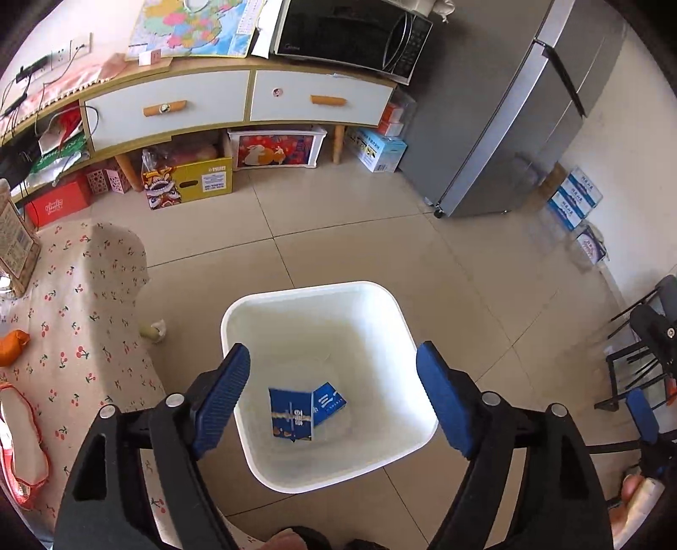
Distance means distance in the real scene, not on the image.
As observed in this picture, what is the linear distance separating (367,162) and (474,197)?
1.516 ft

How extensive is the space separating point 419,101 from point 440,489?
1.262 m

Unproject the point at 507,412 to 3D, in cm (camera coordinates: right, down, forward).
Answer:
(5.5, 4.2, 6.1)

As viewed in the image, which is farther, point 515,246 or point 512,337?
point 515,246

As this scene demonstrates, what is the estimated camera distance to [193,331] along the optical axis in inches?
19.64

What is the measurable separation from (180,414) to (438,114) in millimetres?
1064

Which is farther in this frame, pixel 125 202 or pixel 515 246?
pixel 515 246

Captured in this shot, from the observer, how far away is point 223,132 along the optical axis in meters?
0.723

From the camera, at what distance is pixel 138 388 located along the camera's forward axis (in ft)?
0.737

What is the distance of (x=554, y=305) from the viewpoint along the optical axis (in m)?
0.916

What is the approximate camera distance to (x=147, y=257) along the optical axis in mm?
553

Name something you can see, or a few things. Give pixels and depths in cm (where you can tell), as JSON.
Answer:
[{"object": "tablecloth", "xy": [85, 305]}, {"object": "square plastic bin", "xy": [398, 322], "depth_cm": 32.8}]

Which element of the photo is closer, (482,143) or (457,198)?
(482,143)

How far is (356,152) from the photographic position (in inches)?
41.46

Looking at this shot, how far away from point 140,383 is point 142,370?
35 millimetres

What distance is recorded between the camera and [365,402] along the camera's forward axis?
0.424 metres

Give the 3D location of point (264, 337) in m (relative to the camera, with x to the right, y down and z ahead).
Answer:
(-0.098, 0.082, 0.355)

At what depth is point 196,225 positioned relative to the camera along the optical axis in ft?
2.129
